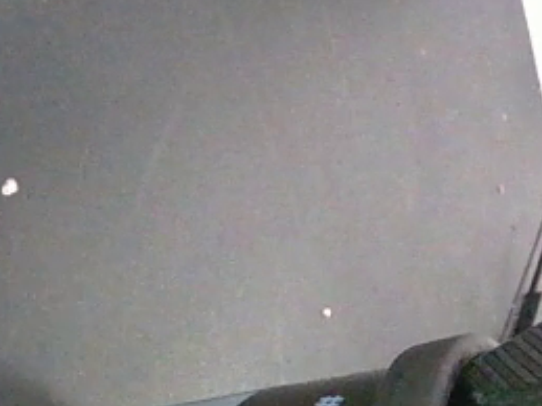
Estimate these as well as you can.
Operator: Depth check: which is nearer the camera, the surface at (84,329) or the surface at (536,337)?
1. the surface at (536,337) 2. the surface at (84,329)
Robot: 1
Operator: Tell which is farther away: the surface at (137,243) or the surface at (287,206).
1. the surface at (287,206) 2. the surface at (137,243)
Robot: 1
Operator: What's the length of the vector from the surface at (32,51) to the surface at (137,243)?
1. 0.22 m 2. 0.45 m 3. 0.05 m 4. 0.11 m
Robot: 3
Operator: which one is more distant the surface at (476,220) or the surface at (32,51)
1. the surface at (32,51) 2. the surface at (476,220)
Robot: 2
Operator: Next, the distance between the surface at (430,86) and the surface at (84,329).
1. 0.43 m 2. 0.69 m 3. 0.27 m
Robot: 3
